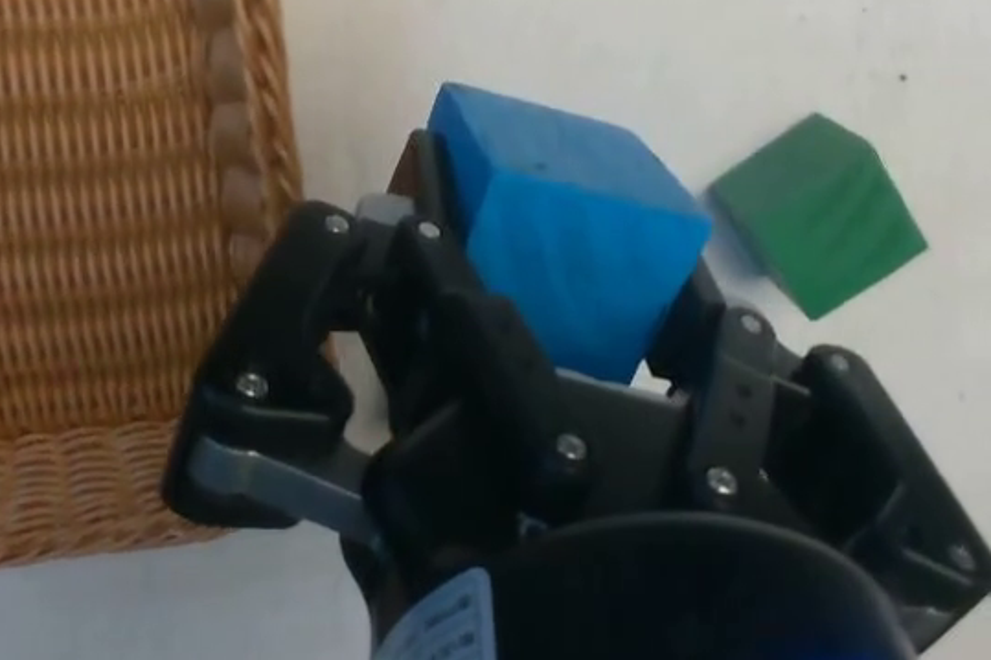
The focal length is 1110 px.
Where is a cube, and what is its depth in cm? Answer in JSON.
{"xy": [813, 203], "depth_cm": 40.1}
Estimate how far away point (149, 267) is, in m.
0.434
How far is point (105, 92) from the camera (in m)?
0.405
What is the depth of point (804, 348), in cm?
48.0
